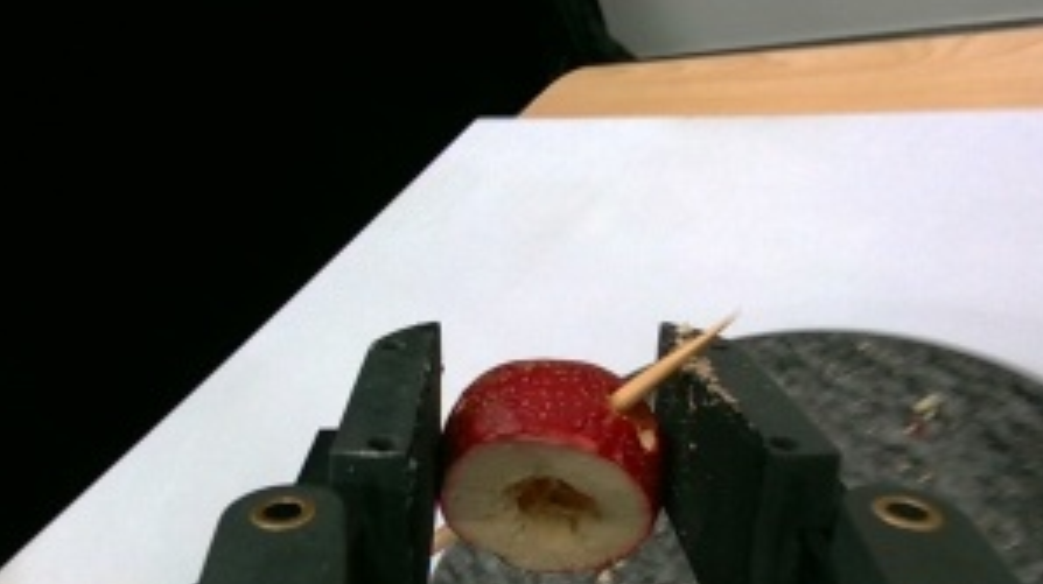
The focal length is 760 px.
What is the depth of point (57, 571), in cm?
43.1
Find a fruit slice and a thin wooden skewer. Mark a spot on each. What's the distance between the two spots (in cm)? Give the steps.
Fruit slice: pixel (551, 494), depth ≈ 9.9 cm
Thin wooden skewer: pixel (635, 396), depth ≈ 9.6 cm
Difference across the image ≈ 1.7 cm
Depth difference = 9.9 − 9.6 = 0.3 cm
Distance = √(difference across the image² + depth difference²) = √(1.7² + 0.3²) = 1.7 cm
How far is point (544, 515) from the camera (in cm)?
9.9
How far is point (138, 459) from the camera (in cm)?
47.8
